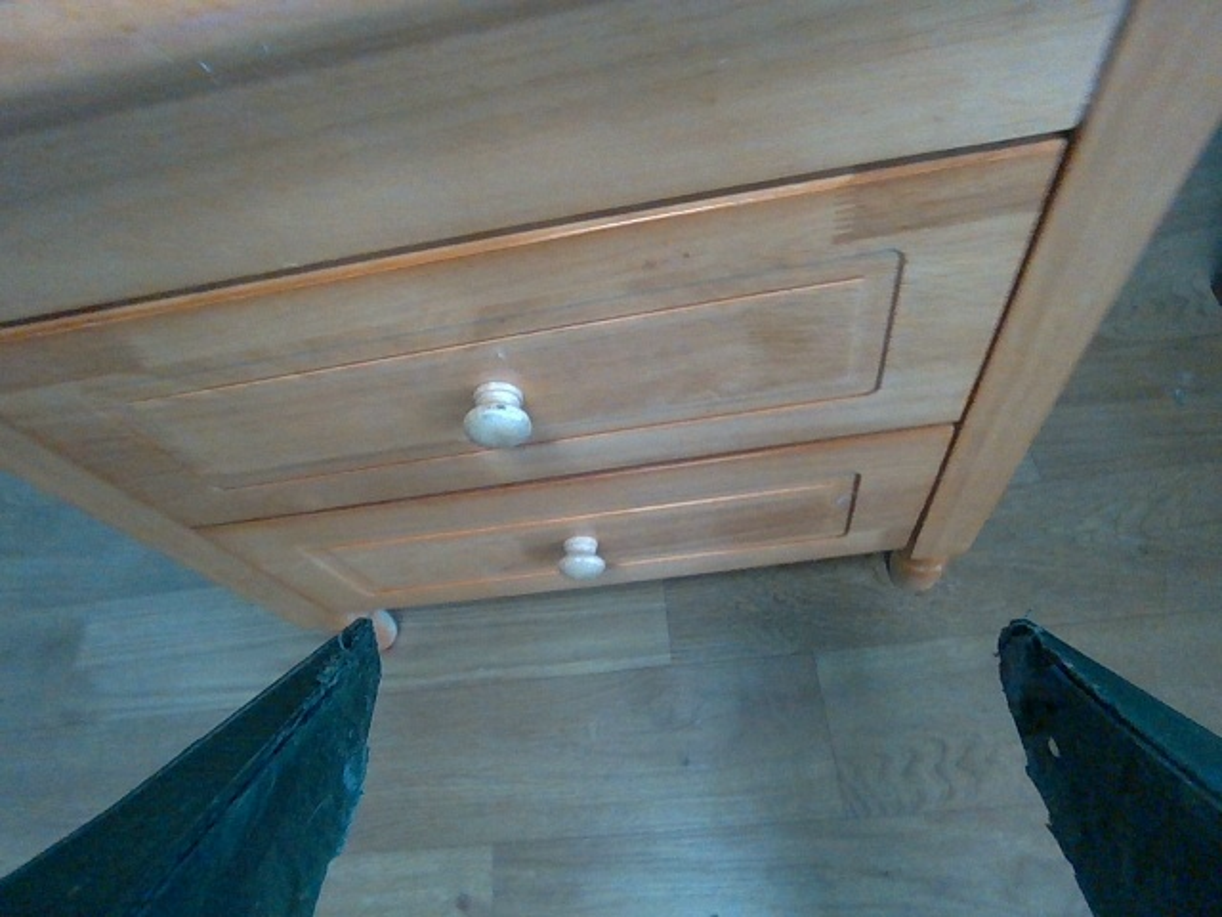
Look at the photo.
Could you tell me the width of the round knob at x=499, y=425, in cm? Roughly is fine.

2 cm.

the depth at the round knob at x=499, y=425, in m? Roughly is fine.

0.27 m.

